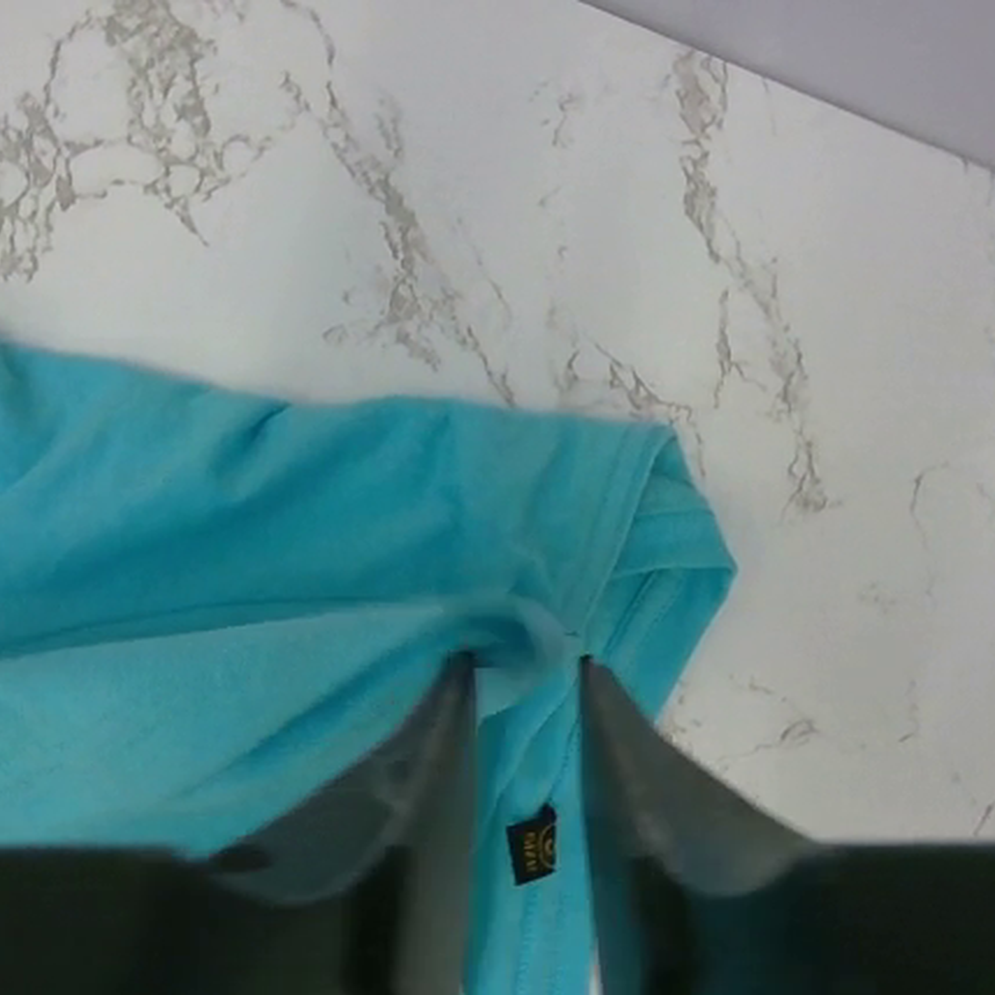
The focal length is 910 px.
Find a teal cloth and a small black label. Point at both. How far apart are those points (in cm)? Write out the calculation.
Teal cloth: pixel (117, 604), depth: about 23.0 cm
Small black label: pixel (529, 840), depth: about 24.6 cm
Difference across the image: about 12.4 cm
Depth difference = 24.6 - 23.0 = 1.6 cm
Straight-line distance = sqrt(difference across the image^2 + depth difference^2) = sqrt(12.4^2 + 1.6^2) = 12.5 cm
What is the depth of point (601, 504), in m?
0.246
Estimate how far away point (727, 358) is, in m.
0.281
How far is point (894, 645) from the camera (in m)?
0.287
